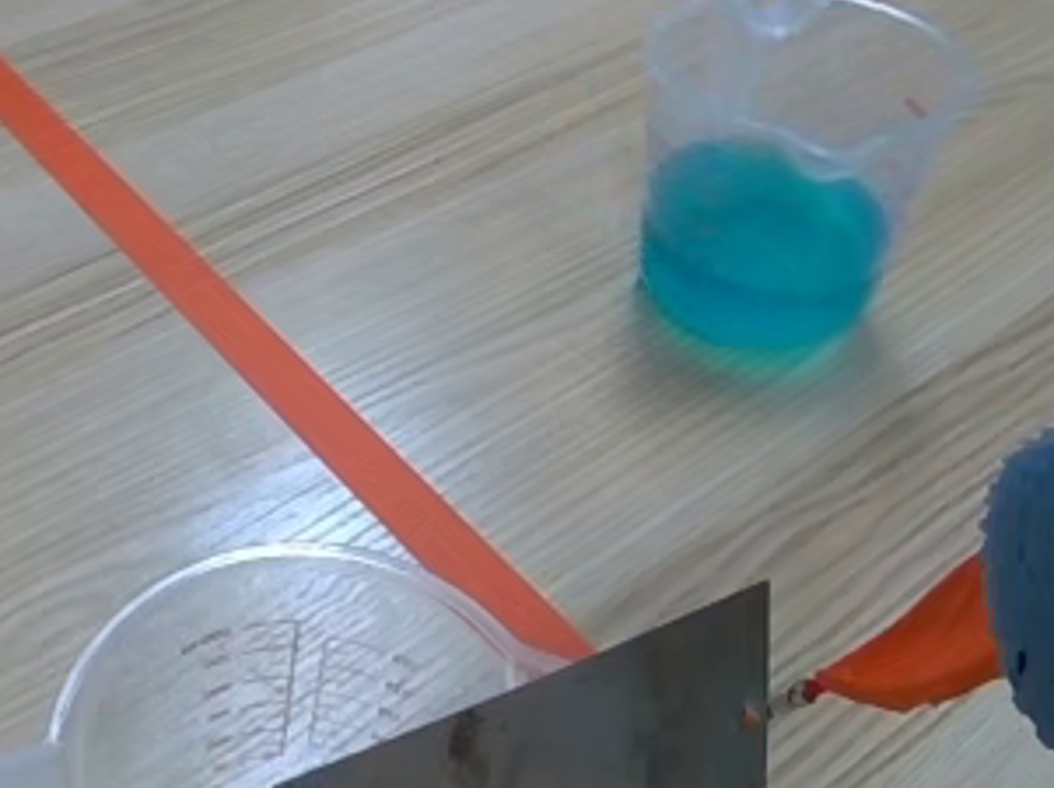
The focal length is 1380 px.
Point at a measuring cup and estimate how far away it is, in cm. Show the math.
Position in the image: (768, 148)
Opposite edges: (651, 97), (897, 224)
Span in the image = sqrt((897 - 651)^2 + (224 - 97)^2) = 277 px
True span ≈ 8.2 cm
Depth = focal length * true span / span in the image = 1380 * 8.2 / 277 = 40.9 cm
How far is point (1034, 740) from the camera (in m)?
0.354
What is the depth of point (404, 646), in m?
0.274
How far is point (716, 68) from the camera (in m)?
0.441
